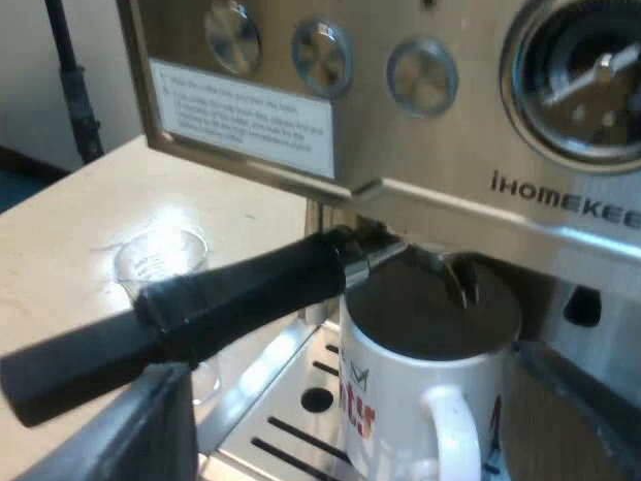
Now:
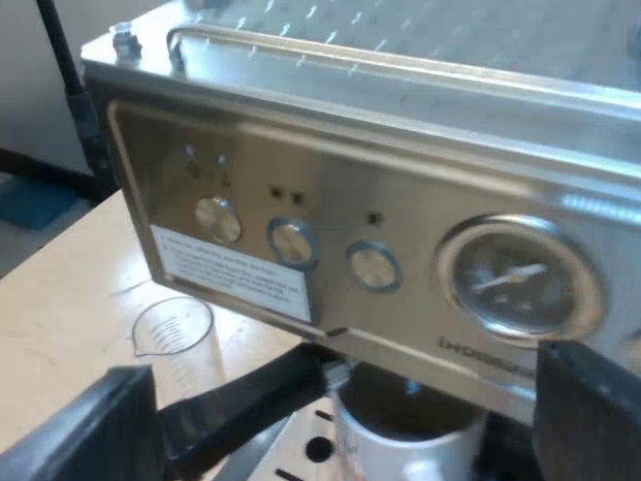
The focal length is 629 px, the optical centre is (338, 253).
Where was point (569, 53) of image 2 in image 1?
out of view
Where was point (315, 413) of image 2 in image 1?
[313, 364]
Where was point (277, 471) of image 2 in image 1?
[270, 419]
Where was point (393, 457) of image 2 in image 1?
[411, 380]
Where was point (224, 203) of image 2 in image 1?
[240, 10]
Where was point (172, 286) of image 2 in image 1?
[171, 149]
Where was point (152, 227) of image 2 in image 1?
[151, 64]
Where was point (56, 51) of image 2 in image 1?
[56, 30]
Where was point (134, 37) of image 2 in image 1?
out of view
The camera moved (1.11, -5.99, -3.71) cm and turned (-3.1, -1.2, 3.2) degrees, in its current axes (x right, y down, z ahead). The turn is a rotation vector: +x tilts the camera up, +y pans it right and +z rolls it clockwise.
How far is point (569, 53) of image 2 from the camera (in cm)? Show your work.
Same point in image 1: out of view, so can't triangulate
Depth by eye ≈ 18.9 cm
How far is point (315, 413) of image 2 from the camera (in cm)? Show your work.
Same point in image 1: (313, 364)
Lens distortion: small
With the camera's turn undone = (313, 364) rotated by (3.1, 1.2, -3.2) degrees = (332, 330)
Parallax in y = 330 - 413 = -83 px
Pixels from centre = 330 - 253 = 77 px
Depth = (focal length * move down - pixels from centre * move ahead) / parallax = (629 * (-5.99) - 77 * (-3.71)) / (-83) = (-3767.71 - (-285.67)) / (-83) = -3482.04 / (-83) = 42.0 cm
